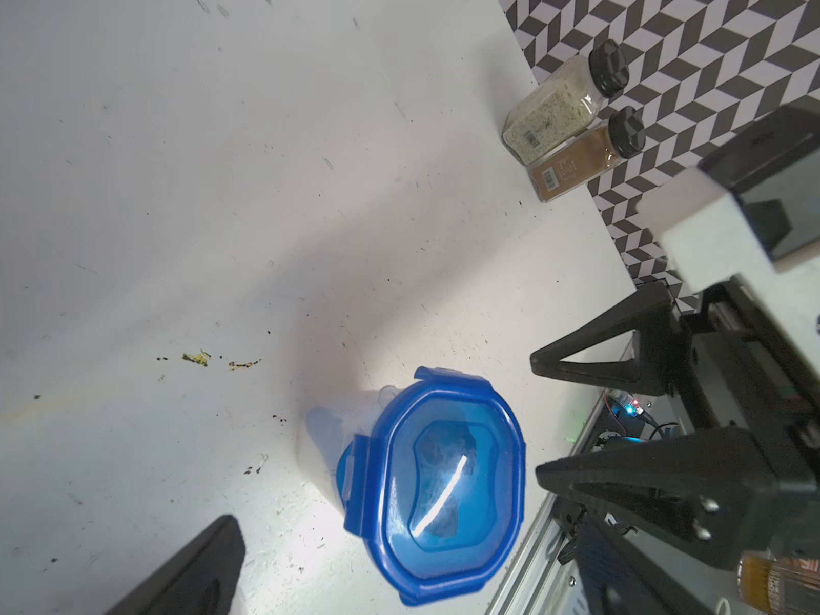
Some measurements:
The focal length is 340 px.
Please determine how far apart the lid at (437, 466) and the bottle at (556, 111) are. (Unit: cm)
35.7 centimeters

Which object, the lid at (437, 466) or the bottle at (556, 111), has more distance to the camera?
The bottle

What's the grasp width for the bottle at (556, 111)? (Unit: cm)
6.0 centimeters

